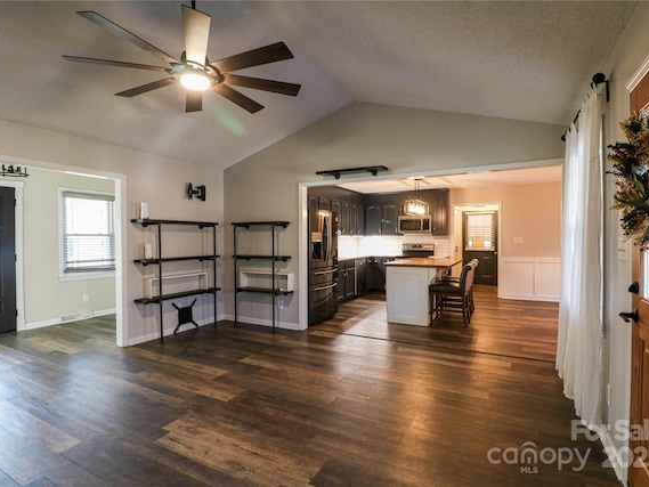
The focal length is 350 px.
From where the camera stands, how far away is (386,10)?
2.24m

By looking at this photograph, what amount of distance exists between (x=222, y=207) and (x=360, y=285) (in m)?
3.76

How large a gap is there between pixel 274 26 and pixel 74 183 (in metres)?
4.68

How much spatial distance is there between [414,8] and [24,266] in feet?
20.3

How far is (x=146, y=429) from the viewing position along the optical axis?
249 centimetres

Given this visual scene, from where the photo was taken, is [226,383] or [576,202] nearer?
[576,202]

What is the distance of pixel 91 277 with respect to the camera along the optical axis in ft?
19.6

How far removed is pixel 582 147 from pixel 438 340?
284 centimetres

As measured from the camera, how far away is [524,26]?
202cm

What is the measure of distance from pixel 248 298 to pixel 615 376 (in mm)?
4560

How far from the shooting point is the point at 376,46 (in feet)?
9.14

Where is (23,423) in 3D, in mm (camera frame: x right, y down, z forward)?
(-2223, 1331, 2568)

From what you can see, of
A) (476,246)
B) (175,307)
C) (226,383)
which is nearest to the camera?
(226,383)

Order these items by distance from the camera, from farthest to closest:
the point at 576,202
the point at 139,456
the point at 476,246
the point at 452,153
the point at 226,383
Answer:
the point at 476,246, the point at 452,153, the point at 226,383, the point at 576,202, the point at 139,456

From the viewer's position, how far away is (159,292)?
472 cm

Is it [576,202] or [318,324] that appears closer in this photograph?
[576,202]

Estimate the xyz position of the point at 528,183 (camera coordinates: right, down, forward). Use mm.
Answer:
(4242, -1255, 7250)

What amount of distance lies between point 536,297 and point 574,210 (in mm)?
5222

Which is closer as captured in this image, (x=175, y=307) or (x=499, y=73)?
(x=499, y=73)

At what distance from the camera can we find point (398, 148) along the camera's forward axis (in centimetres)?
438

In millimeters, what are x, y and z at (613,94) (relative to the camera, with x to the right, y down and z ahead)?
(1751, -907, 2118)

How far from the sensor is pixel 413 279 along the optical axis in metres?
5.29

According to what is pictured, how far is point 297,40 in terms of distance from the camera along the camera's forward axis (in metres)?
3.12
